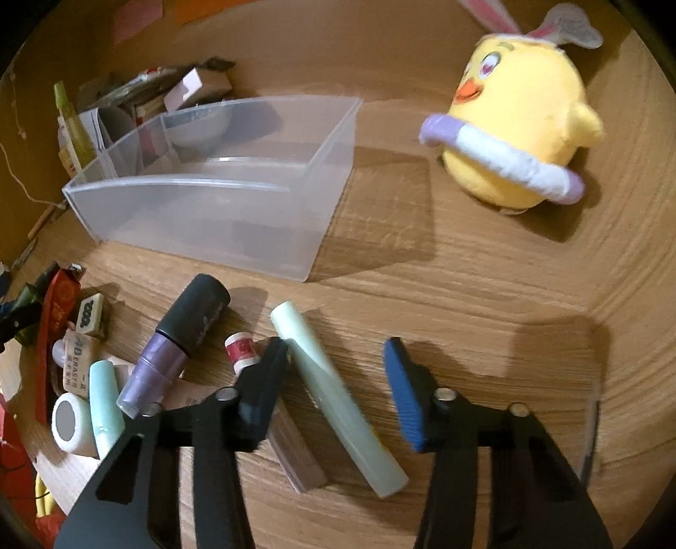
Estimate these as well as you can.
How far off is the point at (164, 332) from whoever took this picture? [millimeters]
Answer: Roughly 108 millimeters from the viewpoint.
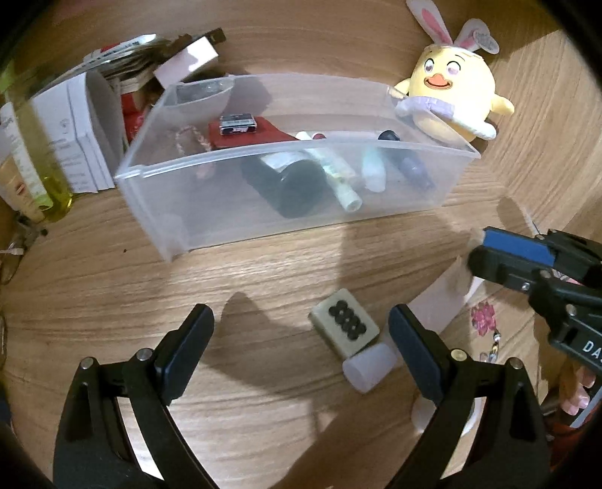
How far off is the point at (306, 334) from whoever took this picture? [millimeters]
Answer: Roughly 125 millimeters from the viewpoint.
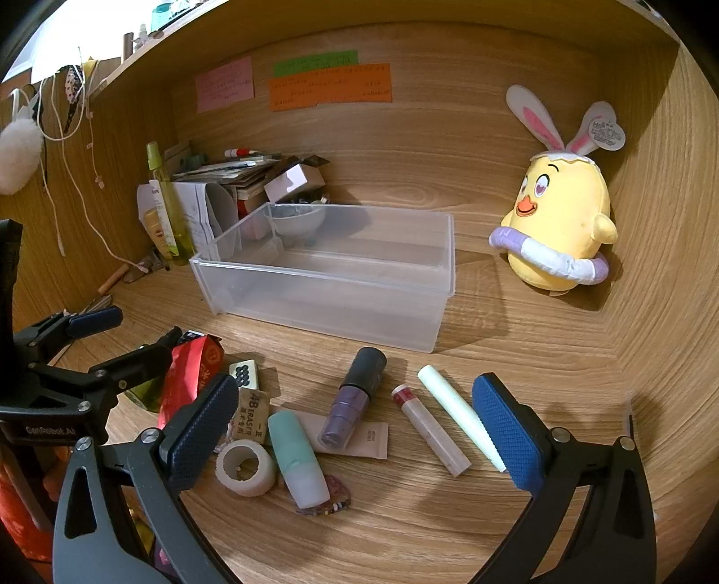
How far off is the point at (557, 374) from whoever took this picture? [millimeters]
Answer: Roughly 204 millimeters from the viewpoint.
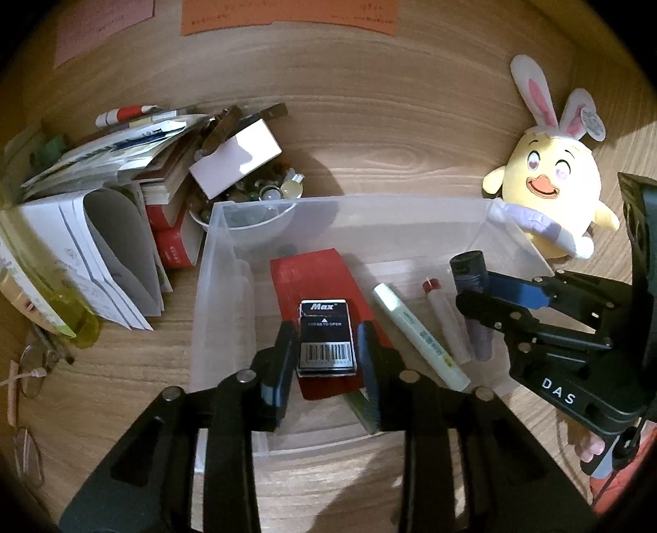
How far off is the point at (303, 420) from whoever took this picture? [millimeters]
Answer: Roughly 143 millimeters from the viewpoint.
